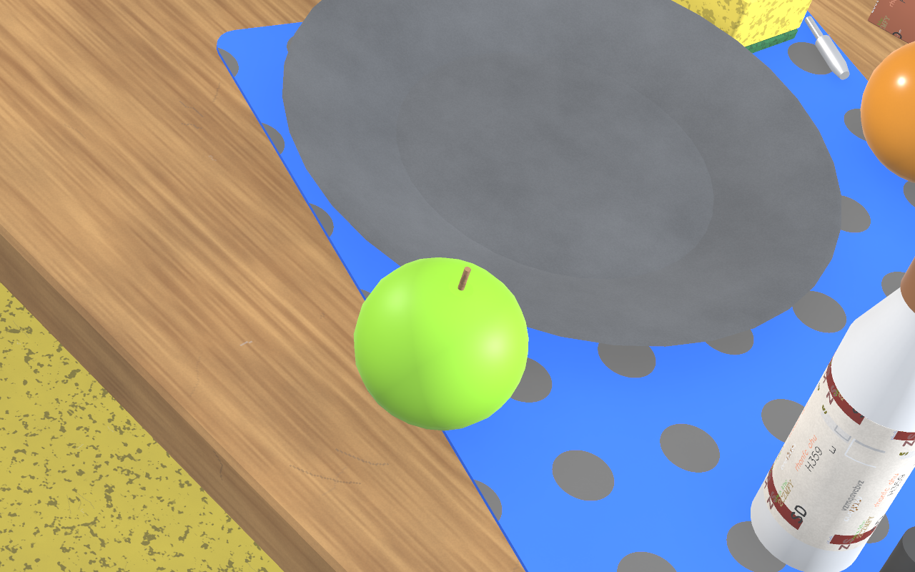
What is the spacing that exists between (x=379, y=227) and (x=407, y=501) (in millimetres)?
128

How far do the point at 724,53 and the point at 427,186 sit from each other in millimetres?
185

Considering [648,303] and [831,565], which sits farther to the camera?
[648,303]

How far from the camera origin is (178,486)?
1749 mm

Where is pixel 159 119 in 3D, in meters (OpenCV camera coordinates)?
(-0.128, -0.071, 0.879)

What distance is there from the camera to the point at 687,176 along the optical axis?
93.2 cm

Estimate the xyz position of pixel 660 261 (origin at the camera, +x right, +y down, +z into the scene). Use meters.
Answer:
(0.088, -0.011, 0.887)

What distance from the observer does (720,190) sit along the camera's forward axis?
930 millimetres

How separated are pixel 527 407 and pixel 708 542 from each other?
0.290ft

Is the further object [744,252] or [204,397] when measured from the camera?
[744,252]

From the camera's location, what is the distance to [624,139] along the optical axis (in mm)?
940

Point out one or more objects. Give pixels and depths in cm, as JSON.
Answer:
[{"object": "plug", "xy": [828, 51], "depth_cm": 102.6}]

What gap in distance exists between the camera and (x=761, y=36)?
1.012m

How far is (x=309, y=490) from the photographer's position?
29.81 inches

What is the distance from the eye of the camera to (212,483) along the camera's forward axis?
77.2cm

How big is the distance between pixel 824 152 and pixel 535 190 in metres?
0.142

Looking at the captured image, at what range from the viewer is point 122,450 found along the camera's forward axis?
1.761 metres

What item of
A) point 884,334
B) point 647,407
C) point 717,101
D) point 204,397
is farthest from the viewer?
point 717,101
